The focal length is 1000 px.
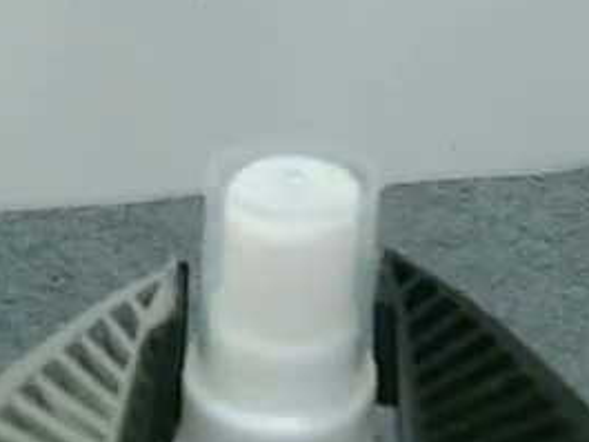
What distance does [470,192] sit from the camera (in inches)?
26.50

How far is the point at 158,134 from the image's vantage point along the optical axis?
1.932 ft

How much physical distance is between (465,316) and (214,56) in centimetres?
47.8

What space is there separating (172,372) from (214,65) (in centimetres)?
47.2

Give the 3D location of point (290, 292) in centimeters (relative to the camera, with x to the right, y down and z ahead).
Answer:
(0.0, 0.8, 11.5)

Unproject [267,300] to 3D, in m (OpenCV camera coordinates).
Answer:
(-0.003, 0.009, 0.115)

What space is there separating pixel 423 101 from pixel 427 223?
91 millimetres

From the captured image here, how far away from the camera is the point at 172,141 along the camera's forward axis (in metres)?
0.596

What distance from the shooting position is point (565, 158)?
761 mm

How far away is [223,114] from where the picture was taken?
60.0 cm

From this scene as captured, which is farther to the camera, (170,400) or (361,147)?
(361,147)

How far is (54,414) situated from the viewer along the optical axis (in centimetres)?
9.9

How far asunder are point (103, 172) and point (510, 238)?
0.256m

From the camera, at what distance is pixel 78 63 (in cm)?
53.9

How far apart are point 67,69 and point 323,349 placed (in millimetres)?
449

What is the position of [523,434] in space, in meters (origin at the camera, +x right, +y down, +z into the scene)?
(0.021, 0.020, 0.096)

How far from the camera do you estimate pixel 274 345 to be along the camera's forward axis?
117 millimetres

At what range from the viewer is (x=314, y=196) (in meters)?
0.116

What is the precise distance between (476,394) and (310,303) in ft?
0.076
